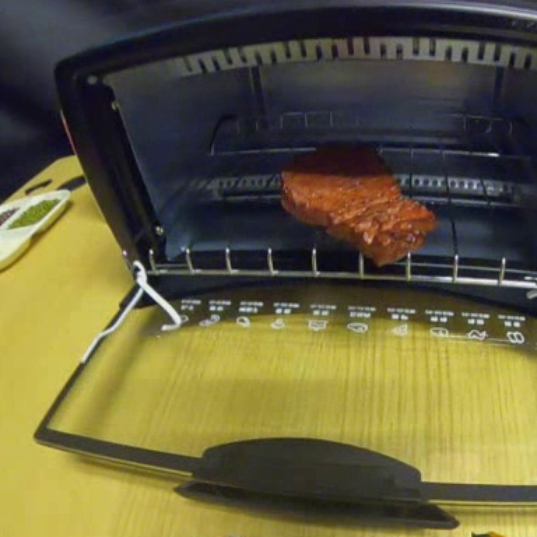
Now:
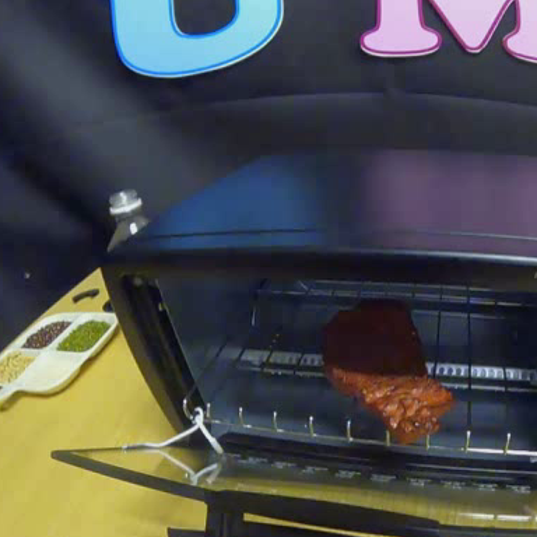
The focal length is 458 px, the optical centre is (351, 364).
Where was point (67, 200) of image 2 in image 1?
[20, 107]
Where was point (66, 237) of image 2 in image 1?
[18, 141]
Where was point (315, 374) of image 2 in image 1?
[280, 197]
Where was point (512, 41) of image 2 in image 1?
out of view
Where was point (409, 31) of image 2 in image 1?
out of view
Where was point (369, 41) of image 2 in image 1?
out of view
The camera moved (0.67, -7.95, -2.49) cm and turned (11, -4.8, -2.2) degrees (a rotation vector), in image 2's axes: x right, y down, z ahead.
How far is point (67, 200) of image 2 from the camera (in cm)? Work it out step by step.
Match in image 1: (20, 107)
Lens distortion: too large to triangulate
Depth ≈ 62.9 cm
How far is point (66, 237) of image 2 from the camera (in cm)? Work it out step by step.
Match in image 1: (18, 141)
Lens distortion: too large to triangulate
Depth ≈ 67.4 cm
